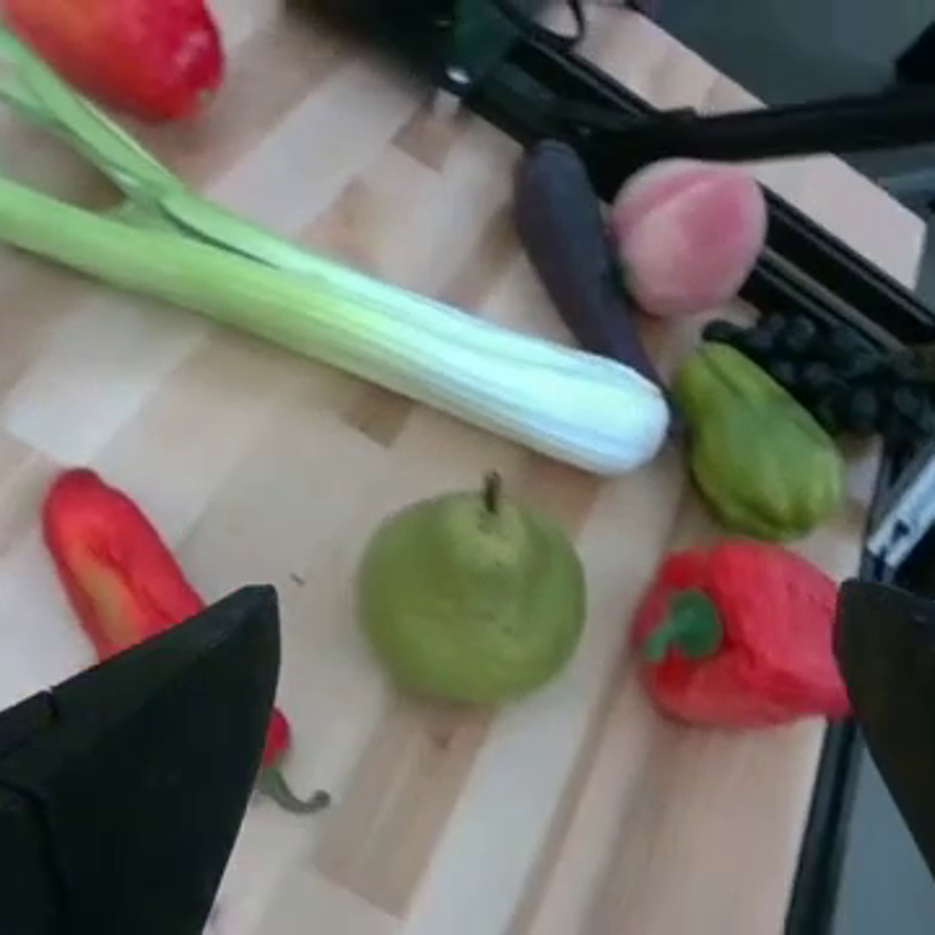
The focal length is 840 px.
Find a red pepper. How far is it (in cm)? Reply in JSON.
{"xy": [746, 637], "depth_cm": 30.5}
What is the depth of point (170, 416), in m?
0.322
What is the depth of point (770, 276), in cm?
47.8
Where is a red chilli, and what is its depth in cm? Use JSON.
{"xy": [110, 572], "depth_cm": 26.3}
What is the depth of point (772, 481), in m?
0.362
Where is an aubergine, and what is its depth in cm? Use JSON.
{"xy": [567, 248], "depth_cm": 40.8}
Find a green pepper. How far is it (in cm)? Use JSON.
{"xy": [759, 445], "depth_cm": 36.8}
